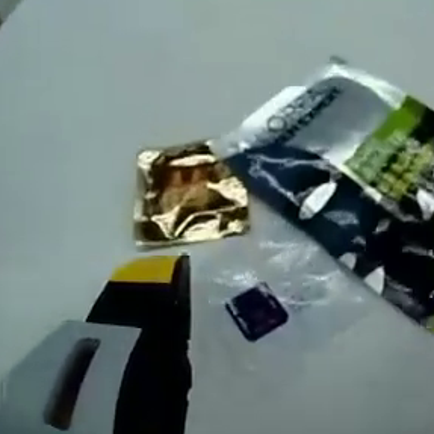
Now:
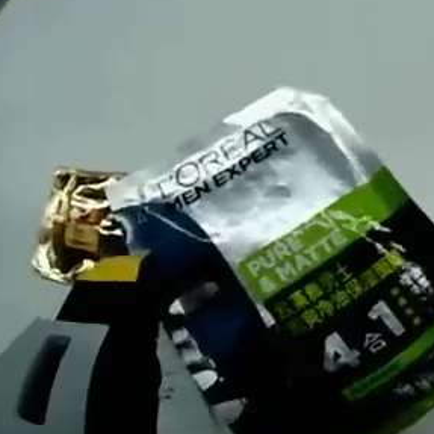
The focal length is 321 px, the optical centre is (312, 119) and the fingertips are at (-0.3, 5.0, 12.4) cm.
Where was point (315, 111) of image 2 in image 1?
[348, 73]
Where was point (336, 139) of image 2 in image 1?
[370, 86]
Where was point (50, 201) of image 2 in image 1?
[137, 180]
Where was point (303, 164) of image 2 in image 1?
[356, 102]
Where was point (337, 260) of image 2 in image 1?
[404, 146]
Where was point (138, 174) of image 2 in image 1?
[226, 137]
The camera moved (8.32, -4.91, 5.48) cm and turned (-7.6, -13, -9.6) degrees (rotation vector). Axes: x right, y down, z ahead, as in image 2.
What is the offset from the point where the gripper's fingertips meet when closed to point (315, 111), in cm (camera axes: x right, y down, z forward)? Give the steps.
Match in image 1: (348, 73)
Lens distortion: small
Without the rotation = (348, 73) rotated by (7.6, 13, 9.6) degrees = (439, 38)
Parallax in x = 439 − 315 = 124 px
Pixels from centre = 439 − 312 = 127 px
Depth = (focal length × move right − pixels from centre × move ahead) ÷ parallax = (321 × 8.32 − 127 × 5.48) ÷ 124 = (2670.72 − 695.96) ÷ 124 = 1974.76 ÷ 124 = 15.9 cm
Right of the camera = (x − centre x) × depth ÷ focal length = (315 − 312) × 15.9 ÷ 321 = 0.1 cm
Down from the camera = (y − centre y) × depth ÷ focal length = (111 − 119) × 15.9 ÷ 321 = -0.4 cm
Offset = (right, down, depth) − fingertips = (0.1, -0.4, 15.9) − (-0.3, 5.0, 12.4) = (0.4, -5.4, 3.5) cm
Is that point where the fingertips would close? no
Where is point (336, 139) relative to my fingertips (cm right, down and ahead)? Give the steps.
Match in image 1: (370, 86)
Lens distortion: small
Without the rotation = (370, 86) rotated by (7.6, 13, 9.6) degrees = (461, 56)
Parallax in x = 461 − 336 = 125 px
Pixels from centre = 461 − 312 = 149 px
Depth = (focal length × move right − pixels from centre × move ahead) ÷ parallax = (321 × 8.32 − 149 × 5.48) ÷ 125 = (2670.72 − 816.52) ÷ 125 = 1854.2 ÷ 125 = 14.8 cm
Right of the camera = (x − centre x) × depth ÷ focal length = (336 − 312) × 14.8 ÷ 321 = 1.1 cm
Down from the camera = (y − centre y) × depth ÷ focal length = (139 − 119) × 14.8 ÷ 321 = 0.9 cm
Offset = (right, down, depth) − fingertips = (1.1, 0.9, 14.8) − (-0.3, 5.0, 12.4) = (1.4, -4.1, 2.4) cm
Is that point where the fingertips would close? no
